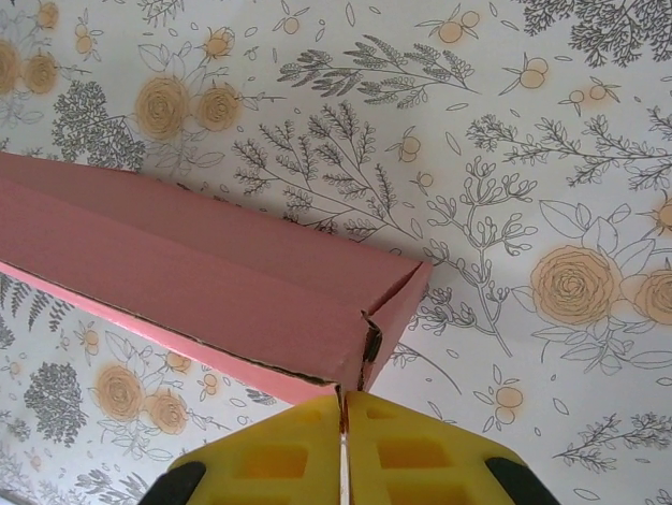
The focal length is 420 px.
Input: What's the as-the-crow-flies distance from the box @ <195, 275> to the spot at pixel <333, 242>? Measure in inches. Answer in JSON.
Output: {"result_in": 3.9}
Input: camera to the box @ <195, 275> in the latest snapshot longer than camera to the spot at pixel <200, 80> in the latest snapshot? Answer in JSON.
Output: {"result": false}
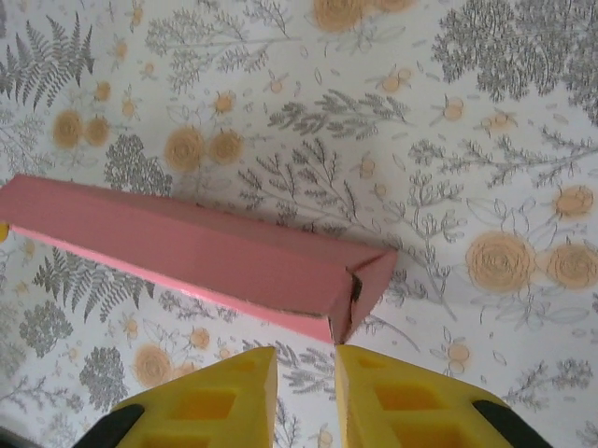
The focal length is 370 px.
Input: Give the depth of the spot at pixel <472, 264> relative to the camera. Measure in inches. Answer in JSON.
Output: {"result_in": 9.4}
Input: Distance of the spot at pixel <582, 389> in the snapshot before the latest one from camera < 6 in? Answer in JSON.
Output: {"result": false}
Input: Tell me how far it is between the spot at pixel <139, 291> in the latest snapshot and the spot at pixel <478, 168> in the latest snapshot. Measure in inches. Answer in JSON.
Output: {"result_in": 11.6}
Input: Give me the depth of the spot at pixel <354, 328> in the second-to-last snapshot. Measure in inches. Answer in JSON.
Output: {"result_in": 4.5}
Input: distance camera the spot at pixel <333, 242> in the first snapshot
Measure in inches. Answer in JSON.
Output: {"result_in": 8.5}
